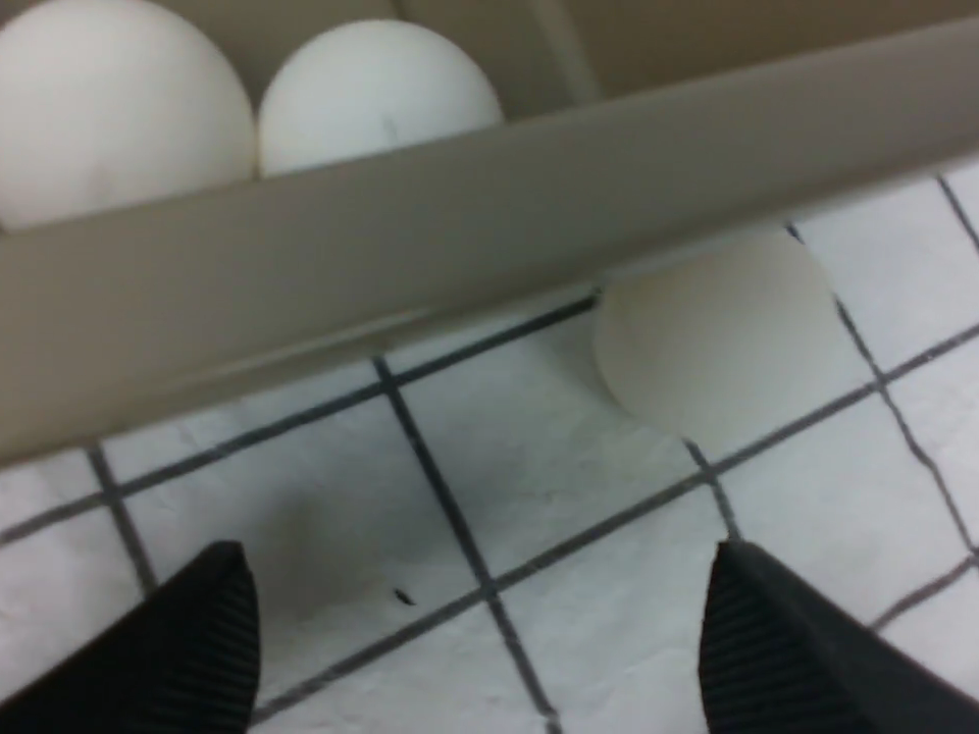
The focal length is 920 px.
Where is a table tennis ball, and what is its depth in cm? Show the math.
Location: (376, 90)
Opposite edges: (259, 113), (474, 62)
Apparent size = √((474 − 259)² + (113 − 62)²) = 221 px
Physical size ≈ 3.3 cm
Distance from the camera = focal length × physical size ÷ apparent size = 920 × 3.3 ÷ 221 = 13.7 cm
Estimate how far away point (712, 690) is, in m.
0.12
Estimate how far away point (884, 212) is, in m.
0.21
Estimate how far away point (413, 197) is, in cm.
6.9
